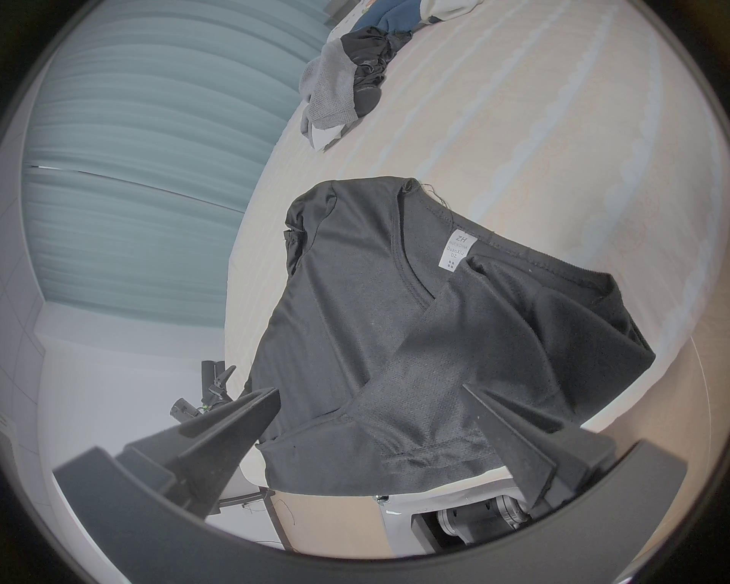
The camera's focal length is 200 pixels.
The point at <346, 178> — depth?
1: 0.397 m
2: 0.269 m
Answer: 2: 0.269 m
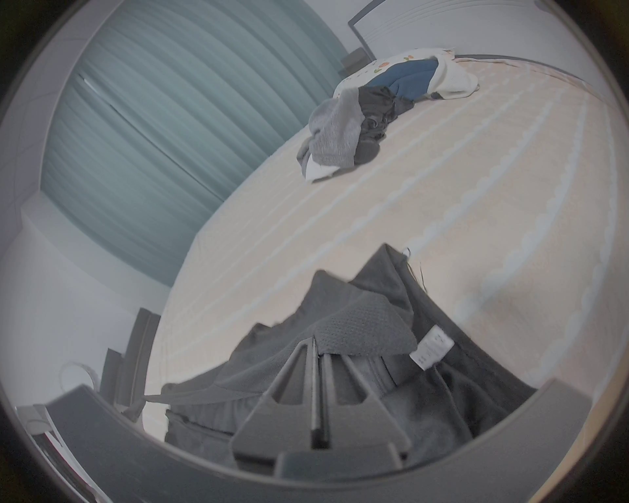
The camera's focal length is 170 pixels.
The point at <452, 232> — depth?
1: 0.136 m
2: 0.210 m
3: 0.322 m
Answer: 1: 0.136 m
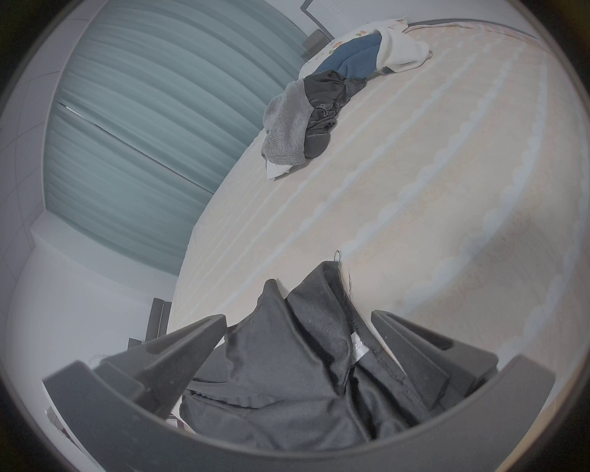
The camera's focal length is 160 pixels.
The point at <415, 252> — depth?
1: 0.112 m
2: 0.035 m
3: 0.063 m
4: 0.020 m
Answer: 1: 0.112 m
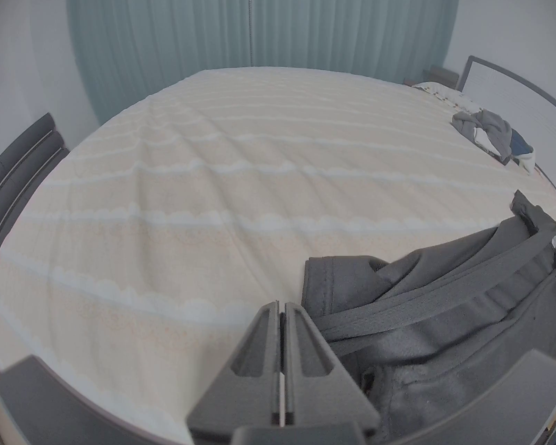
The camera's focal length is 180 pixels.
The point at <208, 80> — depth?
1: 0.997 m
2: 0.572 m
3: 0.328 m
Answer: 2: 0.572 m
